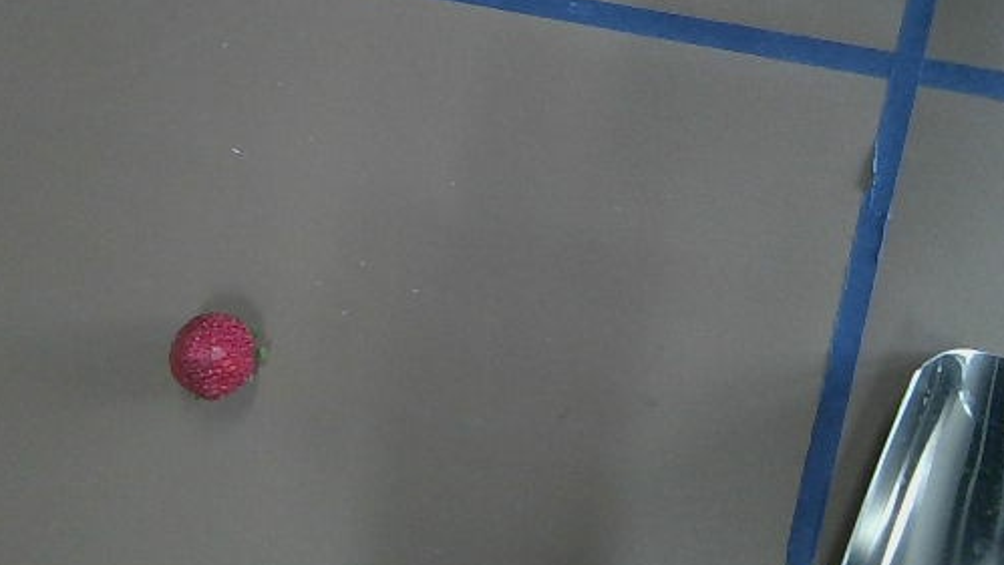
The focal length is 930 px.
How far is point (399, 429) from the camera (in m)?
0.351
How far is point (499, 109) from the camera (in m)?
0.352
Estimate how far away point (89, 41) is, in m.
0.376
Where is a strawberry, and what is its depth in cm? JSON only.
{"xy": [214, 358], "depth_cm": 33.6}
